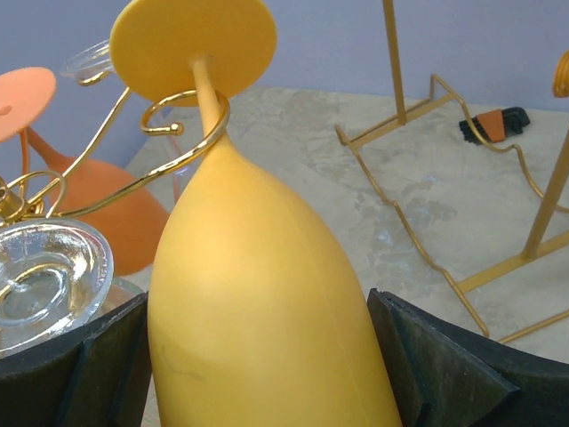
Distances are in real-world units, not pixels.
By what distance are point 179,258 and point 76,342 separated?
35mm

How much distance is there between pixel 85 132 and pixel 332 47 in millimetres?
472

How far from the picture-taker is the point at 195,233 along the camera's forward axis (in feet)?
0.379

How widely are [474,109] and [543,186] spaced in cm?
15.2

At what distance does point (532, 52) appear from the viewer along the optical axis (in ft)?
1.512

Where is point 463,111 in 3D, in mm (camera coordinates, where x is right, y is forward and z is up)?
(253, 552, 144)

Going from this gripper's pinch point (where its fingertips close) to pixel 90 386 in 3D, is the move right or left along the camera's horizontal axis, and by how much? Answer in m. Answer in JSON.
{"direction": "left", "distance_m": 0.036}

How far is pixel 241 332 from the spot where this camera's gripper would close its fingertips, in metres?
0.050

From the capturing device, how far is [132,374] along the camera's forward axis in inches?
4.28

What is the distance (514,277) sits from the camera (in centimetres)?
40.9

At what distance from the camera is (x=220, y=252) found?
10.8cm

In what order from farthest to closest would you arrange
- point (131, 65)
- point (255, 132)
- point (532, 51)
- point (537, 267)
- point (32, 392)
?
point (255, 132), point (532, 51), point (537, 267), point (131, 65), point (32, 392)

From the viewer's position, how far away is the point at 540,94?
49.6 cm

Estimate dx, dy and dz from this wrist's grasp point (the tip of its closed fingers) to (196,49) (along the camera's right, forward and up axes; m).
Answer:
(-0.031, 0.020, 0.108)

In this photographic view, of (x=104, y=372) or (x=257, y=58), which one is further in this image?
(x=257, y=58)

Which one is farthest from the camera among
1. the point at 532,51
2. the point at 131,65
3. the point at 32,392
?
the point at 532,51

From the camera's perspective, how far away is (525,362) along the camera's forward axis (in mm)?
74

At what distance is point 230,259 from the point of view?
106mm

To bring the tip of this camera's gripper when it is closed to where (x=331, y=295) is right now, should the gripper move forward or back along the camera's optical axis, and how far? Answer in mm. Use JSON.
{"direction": "back", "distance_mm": 39}

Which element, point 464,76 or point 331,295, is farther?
point 464,76

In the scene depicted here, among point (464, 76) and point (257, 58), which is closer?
point (257, 58)

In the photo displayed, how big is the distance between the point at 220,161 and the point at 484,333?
0.361 metres

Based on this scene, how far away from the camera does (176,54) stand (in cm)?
16.5

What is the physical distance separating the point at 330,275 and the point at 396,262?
373 millimetres

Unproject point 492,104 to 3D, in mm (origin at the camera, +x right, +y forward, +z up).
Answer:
(287, 540, 151)

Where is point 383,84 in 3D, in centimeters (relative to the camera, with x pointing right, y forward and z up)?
(15.4, 60.8, 20.2)

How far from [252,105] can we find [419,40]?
1.046 feet
